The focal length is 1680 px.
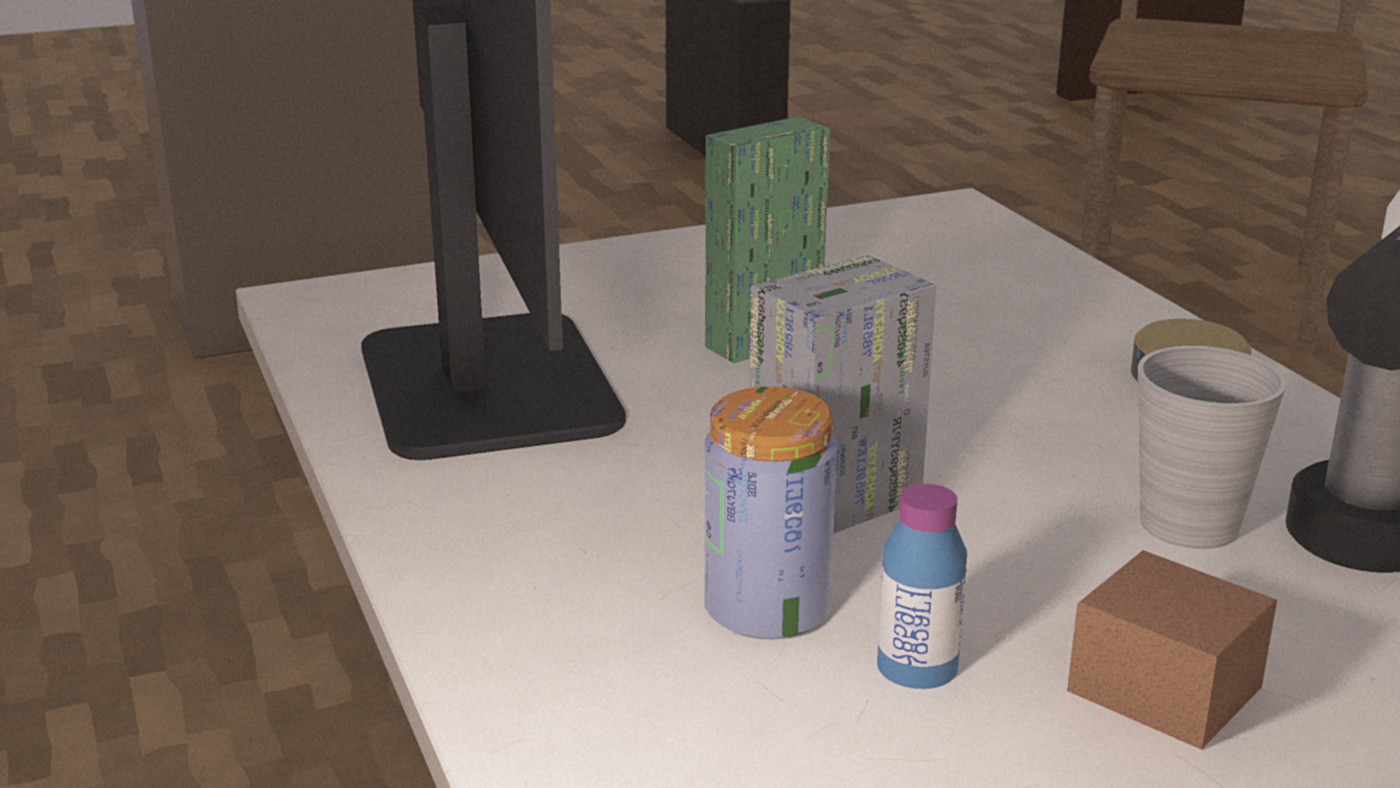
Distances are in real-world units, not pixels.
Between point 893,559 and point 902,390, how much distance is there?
18.8cm

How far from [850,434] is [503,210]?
0.858 feet

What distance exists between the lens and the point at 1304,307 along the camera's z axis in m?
2.842

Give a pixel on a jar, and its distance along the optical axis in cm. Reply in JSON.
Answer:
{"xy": [769, 512], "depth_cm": 91.3}

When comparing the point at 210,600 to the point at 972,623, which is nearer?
the point at 972,623

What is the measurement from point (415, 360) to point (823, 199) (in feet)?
1.103

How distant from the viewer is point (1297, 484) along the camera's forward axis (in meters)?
1.054

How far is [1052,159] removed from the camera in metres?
3.857

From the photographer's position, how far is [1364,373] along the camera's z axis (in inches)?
39.26

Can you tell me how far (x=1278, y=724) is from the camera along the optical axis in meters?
0.885

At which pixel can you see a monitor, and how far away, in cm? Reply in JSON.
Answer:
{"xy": [517, 208], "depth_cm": 101.4}

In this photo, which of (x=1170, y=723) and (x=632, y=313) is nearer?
(x=1170, y=723)

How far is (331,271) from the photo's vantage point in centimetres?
286.4

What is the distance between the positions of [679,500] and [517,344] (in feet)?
0.869

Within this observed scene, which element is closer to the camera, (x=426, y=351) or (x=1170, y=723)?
(x=1170, y=723)

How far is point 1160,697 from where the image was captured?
87.0 cm

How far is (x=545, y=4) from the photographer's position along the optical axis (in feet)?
2.896

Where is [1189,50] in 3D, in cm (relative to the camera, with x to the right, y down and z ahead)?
(84.7, -59.4, 290.1)

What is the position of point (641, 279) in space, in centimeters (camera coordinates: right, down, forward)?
(-5.1, -10.0, 146.0)
